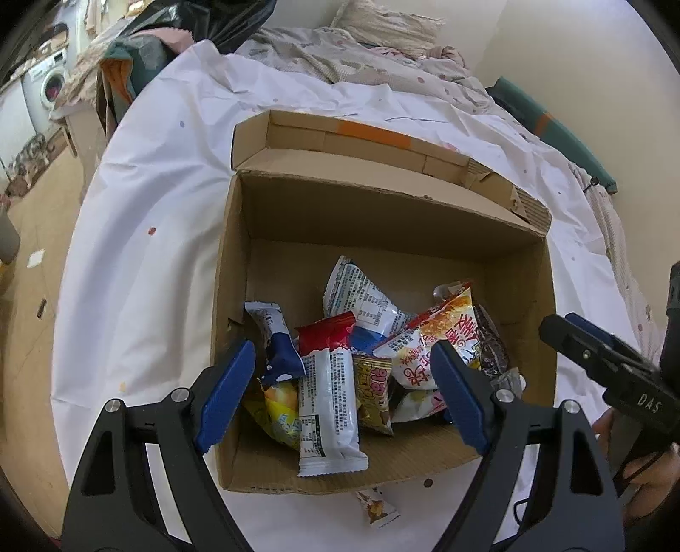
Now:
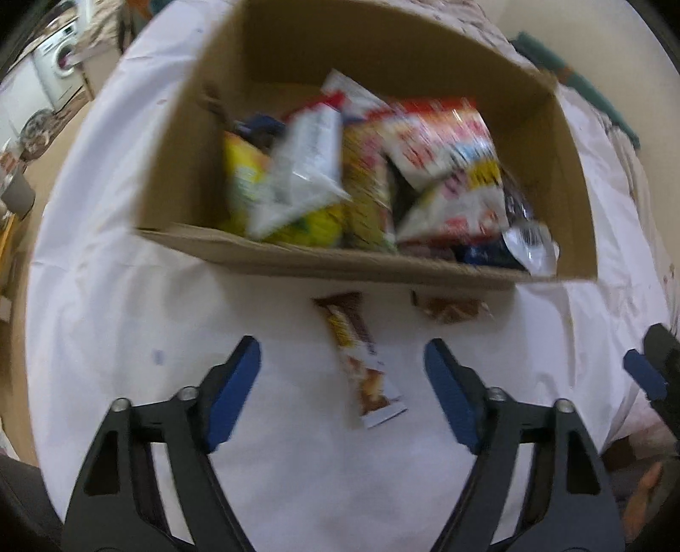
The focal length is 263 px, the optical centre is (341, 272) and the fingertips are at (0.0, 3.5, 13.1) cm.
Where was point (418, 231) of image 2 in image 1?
[410, 419]
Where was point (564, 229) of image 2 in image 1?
[532, 361]
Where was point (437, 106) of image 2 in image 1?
[435, 310]
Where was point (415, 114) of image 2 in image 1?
[416, 329]
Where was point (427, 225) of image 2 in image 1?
[417, 417]
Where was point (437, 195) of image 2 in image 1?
[427, 396]
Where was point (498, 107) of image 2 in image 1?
[488, 250]
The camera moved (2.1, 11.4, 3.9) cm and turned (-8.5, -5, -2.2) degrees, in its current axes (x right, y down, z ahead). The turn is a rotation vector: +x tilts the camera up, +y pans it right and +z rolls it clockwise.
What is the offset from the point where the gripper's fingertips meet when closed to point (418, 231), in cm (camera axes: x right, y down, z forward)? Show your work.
Same point in image 1: (410, 419)
Lens distortion: too large to triangulate
Depth ≈ 14.7 cm
Right of the camera ≈ 4.5 cm
Down from the camera ≈ -2.4 cm
Offset = (right, down, depth) - fingertips = (4.5, -2.4, 14.7) - (0.0, 3.5, 13.1) = (4.5, -5.9, 1.6) cm
Between the fingers? no
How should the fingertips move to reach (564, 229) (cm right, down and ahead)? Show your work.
Same point in image 1: (532, 361)
Lens distortion: too large to triangulate
Depth ≈ 15.9 cm
Right of the camera ≈ 18.8 cm
Down from the camera ≈ -3.6 cm
Offset = (right, down, depth) - fingertips = (18.8, -3.6, 15.9) - (0.0, 3.5, 13.1) = (18.8, -7.1, 2.8) cm
Between the fingers? no
